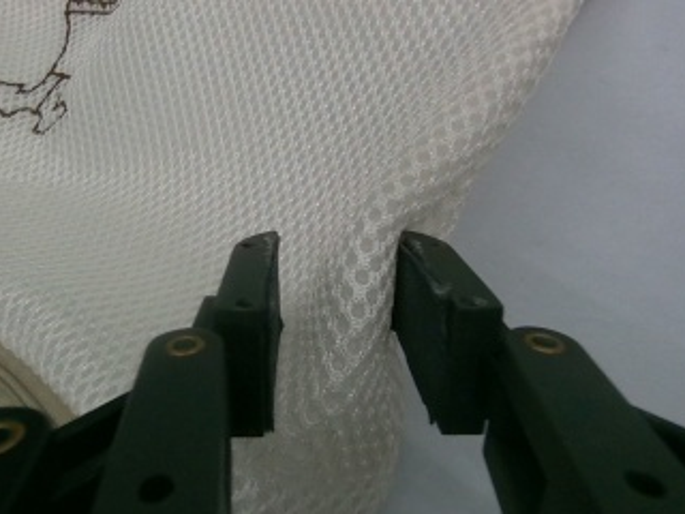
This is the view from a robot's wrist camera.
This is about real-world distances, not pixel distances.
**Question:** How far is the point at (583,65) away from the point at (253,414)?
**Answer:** Roughly 161 millimetres

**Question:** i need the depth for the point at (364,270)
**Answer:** Roughly 97 millimetres

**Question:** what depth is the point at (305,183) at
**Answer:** Roughly 162 millimetres

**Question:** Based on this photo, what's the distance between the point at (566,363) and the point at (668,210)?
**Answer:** Roughly 100 millimetres

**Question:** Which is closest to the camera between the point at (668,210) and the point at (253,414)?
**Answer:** The point at (253,414)

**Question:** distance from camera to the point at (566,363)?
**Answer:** Roughly 68 millimetres

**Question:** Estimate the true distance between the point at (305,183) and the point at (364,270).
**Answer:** Roughly 74 millimetres

